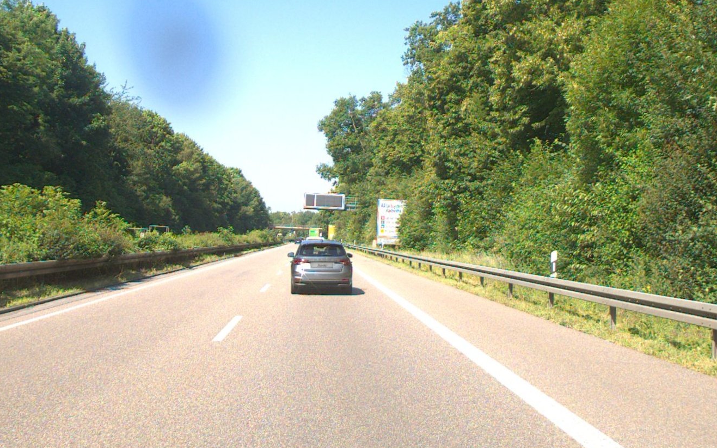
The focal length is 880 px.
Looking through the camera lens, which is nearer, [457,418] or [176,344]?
[457,418]

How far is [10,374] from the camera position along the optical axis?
32.0 ft

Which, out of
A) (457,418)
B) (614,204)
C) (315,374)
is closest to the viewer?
(457,418)

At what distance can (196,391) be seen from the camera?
8821 mm

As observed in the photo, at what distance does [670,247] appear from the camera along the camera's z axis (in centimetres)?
1789

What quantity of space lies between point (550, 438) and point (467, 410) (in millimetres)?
1150

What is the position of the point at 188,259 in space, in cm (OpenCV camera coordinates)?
(-938, 187, 4822)

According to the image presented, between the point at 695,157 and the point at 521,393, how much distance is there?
9514mm

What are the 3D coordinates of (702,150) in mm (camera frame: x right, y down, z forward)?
(6419, -1309, 16579)

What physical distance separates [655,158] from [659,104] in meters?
2.00

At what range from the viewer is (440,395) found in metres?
8.87

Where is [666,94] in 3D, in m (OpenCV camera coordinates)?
(6.76, -2.69, 19.48)

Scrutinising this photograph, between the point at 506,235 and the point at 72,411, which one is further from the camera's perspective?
the point at 506,235

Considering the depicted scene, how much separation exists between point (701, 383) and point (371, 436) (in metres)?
4.71

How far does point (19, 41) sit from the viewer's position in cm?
6199

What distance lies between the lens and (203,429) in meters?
7.03

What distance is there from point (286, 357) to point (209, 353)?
1106 mm

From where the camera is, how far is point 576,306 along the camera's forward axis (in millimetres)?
19333

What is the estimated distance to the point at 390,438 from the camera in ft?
22.5

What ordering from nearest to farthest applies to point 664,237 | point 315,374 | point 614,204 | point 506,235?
point 315,374, point 664,237, point 614,204, point 506,235

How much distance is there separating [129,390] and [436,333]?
6.94 meters

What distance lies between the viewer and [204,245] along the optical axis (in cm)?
5636

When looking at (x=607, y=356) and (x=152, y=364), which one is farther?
(x=607, y=356)
